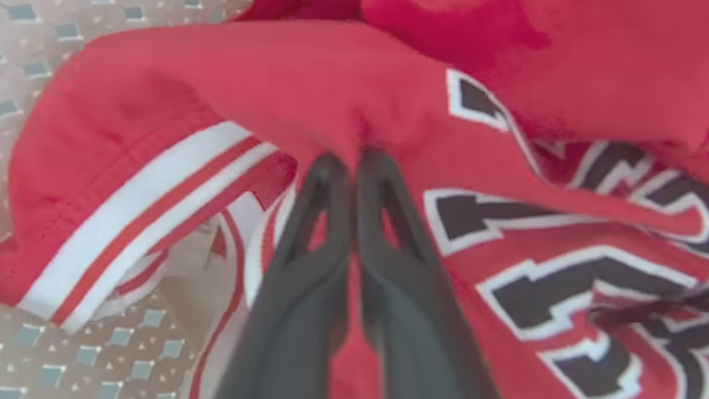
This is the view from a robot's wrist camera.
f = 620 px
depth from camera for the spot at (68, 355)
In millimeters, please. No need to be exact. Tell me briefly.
I'd say 193 mm.
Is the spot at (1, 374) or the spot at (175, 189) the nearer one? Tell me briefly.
Should be the spot at (175, 189).
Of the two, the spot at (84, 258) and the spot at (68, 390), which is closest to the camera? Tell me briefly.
Closer: the spot at (84, 258)
